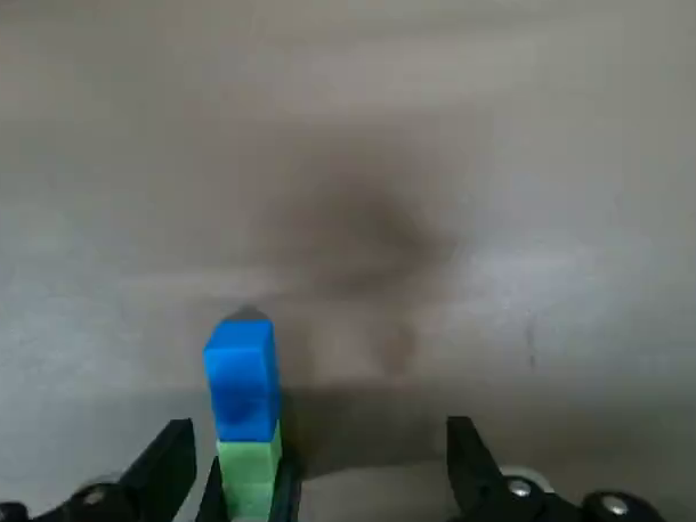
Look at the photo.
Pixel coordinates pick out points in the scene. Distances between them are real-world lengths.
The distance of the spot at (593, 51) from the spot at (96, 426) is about 21.8 centimeters.
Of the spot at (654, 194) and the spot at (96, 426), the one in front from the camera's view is the spot at (654, 194).
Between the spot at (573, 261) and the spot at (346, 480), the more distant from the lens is the spot at (346, 480).
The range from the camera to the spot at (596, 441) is 17.4 centimeters.
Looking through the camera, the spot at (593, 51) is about 12.8 centimeters away.
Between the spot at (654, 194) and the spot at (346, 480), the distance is 15.5 centimeters.
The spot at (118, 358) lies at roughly 16.3 centimeters from the camera.
